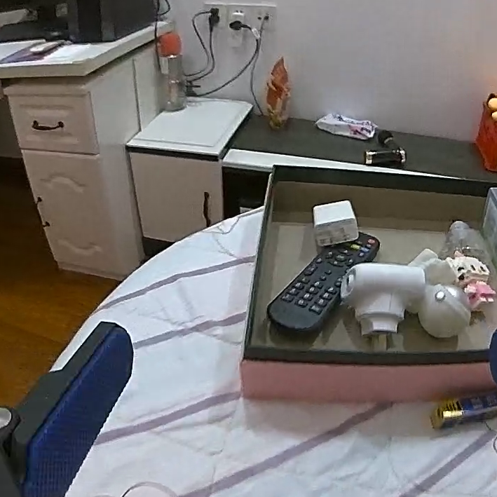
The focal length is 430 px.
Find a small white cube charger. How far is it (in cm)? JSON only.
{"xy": [334, 222], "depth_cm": 40.3}
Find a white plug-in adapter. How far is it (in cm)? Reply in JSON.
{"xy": [381, 297], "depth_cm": 31.6}
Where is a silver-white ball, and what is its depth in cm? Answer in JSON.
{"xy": [442, 308], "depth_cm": 31.2}
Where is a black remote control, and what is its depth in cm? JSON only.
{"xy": [318, 287], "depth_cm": 35.4}
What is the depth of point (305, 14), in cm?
132.0
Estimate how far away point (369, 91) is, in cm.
143.5
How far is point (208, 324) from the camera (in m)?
0.335
